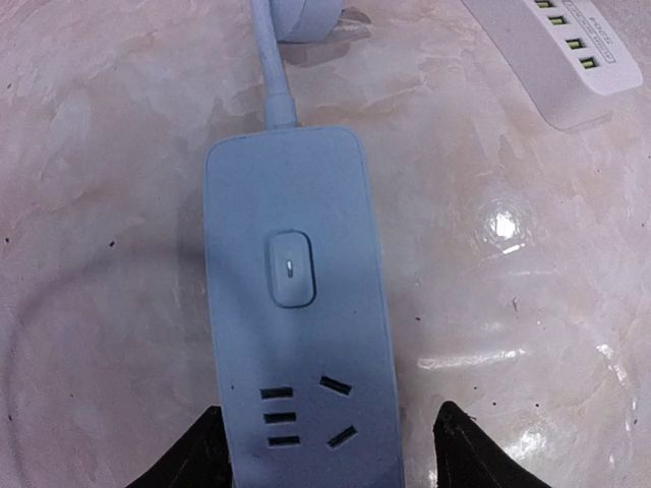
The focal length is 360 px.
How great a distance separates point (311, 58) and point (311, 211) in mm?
76

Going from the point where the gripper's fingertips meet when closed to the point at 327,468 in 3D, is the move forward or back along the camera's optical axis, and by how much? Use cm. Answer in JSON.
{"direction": "back", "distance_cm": 1.7}

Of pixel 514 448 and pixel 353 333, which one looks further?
pixel 514 448

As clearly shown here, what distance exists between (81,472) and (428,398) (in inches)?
5.32

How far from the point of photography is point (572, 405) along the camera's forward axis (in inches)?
4.21

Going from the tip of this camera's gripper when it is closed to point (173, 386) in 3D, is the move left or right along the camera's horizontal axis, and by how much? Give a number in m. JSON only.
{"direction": "left", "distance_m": 0.052}

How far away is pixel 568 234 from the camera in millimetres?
118

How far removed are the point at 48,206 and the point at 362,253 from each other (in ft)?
0.41

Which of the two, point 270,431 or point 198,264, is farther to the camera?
point 198,264

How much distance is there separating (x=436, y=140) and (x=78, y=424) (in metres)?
0.17

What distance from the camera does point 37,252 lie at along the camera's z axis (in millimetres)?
112

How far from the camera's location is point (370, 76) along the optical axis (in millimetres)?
127

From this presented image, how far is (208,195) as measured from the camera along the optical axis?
90 mm

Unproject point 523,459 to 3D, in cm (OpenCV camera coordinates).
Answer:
(7.3, 8.0, 10.3)

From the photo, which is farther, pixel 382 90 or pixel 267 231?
pixel 382 90

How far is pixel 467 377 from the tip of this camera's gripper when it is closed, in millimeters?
48

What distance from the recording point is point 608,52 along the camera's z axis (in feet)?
0.33

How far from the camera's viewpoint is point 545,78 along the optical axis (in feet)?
0.38

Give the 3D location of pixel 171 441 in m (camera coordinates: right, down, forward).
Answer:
(-0.053, 0.067, 0.102)

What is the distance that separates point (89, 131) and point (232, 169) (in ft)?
0.28

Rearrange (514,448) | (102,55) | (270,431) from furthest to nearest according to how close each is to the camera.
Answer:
(102,55) → (514,448) → (270,431)

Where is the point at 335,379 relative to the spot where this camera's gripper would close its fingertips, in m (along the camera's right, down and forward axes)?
(0.001, -0.019, -0.013)

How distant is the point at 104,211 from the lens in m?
0.12

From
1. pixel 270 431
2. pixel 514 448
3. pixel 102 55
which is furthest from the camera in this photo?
pixel 102 55

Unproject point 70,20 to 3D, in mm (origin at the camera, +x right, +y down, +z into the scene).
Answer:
(-139, -121, 133)

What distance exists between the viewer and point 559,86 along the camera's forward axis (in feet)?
0.36

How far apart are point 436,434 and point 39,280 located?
0.501 ft
